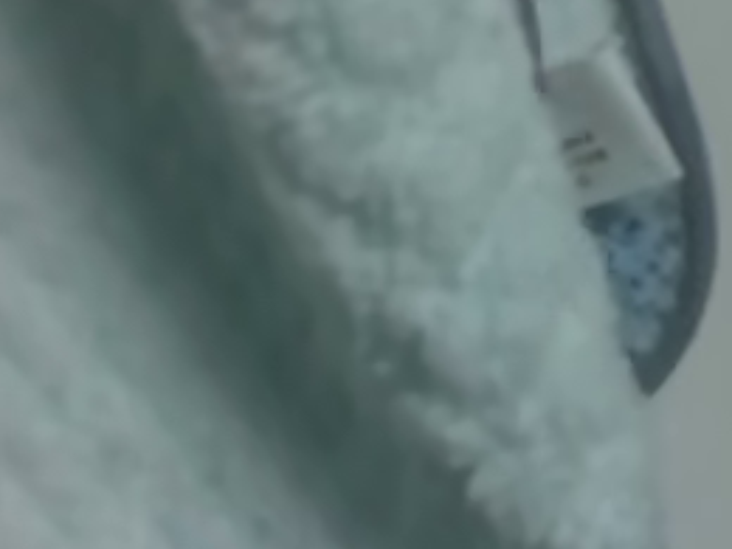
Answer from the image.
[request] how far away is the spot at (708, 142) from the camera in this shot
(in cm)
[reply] The camera is 24.0 cm from the spot at (708, 142).
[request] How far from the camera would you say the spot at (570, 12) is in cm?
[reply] Roughly 22.5 cm from the viewpoint.
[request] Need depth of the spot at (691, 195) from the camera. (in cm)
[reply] Looks like 23.5 cm.
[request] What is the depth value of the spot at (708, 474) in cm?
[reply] The spot at (708, 474) sits about 25.1 cm away.
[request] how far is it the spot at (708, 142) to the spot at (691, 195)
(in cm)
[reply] Somewhere around 1.0 cm.
